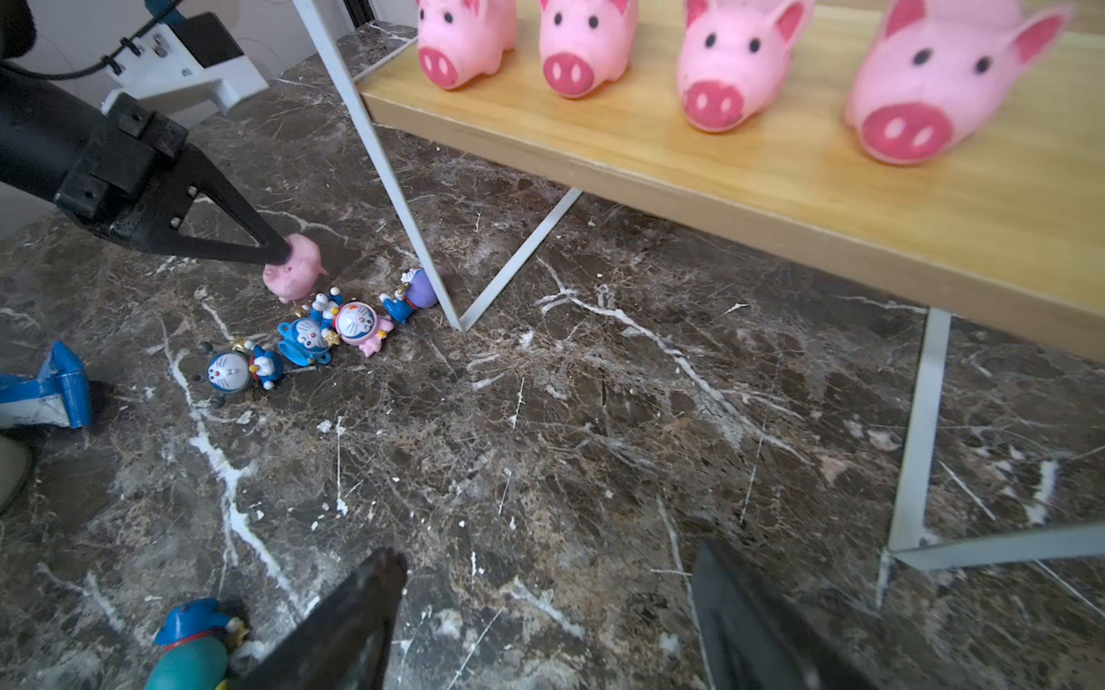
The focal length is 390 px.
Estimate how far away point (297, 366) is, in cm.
29.1
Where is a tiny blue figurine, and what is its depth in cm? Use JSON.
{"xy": [197, 633], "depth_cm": 19.1}
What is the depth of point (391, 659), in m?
0.192
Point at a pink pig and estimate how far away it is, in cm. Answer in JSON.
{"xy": [742, 34], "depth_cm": 10.0}
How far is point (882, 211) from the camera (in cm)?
9.6
